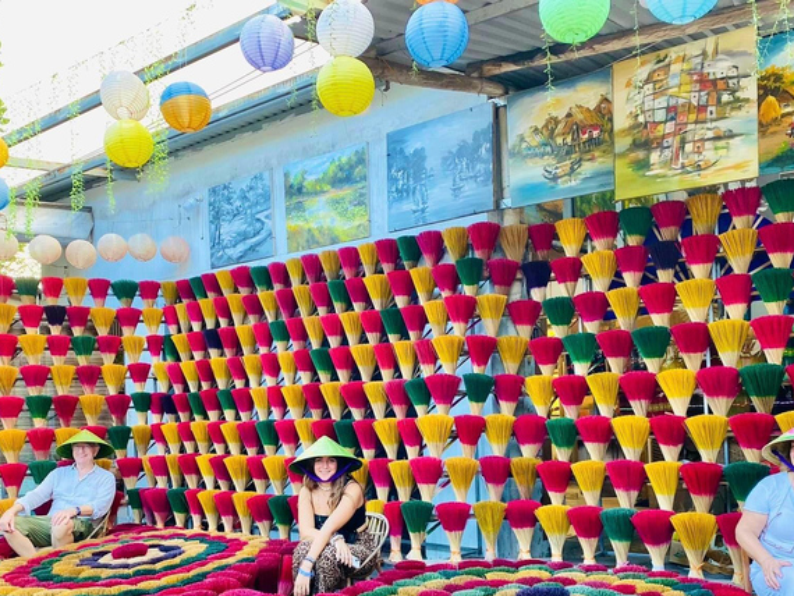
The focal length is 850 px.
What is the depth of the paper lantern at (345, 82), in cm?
378.5
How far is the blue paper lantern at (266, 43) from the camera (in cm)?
386.5
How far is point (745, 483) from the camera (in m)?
3.590
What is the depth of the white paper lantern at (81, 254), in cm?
791.4
